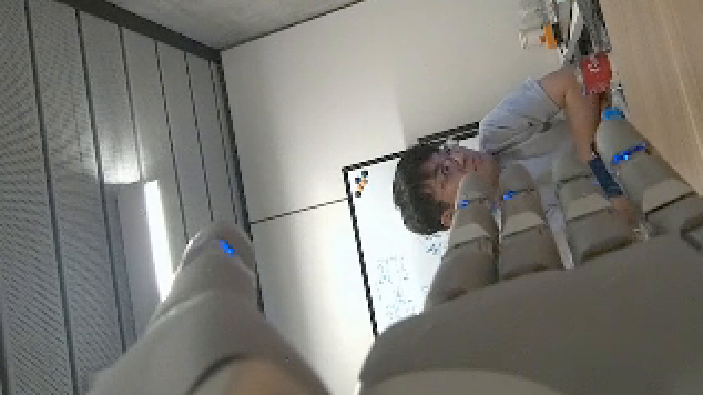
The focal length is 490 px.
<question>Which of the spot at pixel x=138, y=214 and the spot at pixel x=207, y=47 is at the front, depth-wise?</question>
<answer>spot at pixel x=138, y=214</answer>
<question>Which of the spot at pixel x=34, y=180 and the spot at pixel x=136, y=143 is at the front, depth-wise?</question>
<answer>spot at pixel x=34, y=180</answer>
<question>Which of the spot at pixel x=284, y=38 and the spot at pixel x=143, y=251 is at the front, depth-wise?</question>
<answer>spot at pixel x=143, y=251</answer>
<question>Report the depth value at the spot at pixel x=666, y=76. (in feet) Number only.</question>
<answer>1.1</answer>
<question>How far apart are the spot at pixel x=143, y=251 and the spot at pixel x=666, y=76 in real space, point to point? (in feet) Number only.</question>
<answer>5.8</answer>
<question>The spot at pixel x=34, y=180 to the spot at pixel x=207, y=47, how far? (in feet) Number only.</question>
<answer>3.6</answer>
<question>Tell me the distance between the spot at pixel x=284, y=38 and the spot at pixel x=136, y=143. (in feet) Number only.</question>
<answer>2.7</answer>
